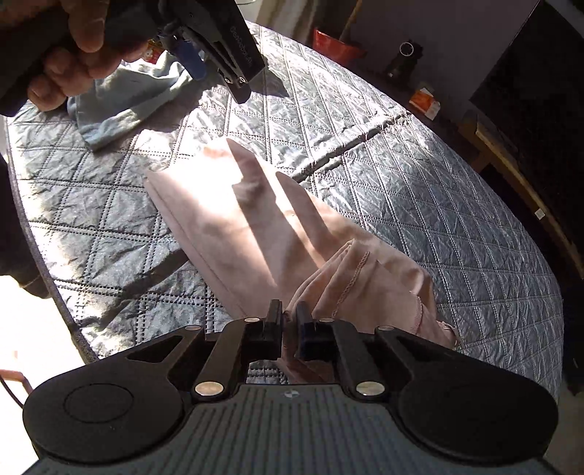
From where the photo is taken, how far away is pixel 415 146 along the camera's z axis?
438 mm

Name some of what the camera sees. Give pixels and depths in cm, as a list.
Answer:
- quilted grey bed cover (419, 189): 36.1 cm
- pink garment (255, 219): 23.3 cm

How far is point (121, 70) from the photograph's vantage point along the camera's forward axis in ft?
0.743

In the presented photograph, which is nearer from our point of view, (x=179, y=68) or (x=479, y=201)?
(x=179, y=68)

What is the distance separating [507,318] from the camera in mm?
292

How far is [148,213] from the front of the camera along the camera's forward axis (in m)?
0.209

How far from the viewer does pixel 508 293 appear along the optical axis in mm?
321

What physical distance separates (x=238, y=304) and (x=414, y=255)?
20.2 centimetres

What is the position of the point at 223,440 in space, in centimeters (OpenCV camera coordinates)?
(-1.3, 3.6, 4.0)

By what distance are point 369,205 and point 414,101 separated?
0.951 metres

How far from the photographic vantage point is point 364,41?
98.0cm

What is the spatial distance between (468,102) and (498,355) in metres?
1.128

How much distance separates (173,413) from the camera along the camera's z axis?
0.147ft

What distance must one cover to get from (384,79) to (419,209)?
100.5cm

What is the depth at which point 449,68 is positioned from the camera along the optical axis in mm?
854

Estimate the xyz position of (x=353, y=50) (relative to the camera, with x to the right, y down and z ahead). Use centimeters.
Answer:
(25.7, -79.1, 88.8)

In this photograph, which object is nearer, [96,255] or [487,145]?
[96,255]

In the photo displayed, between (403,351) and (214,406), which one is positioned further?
(403,351)
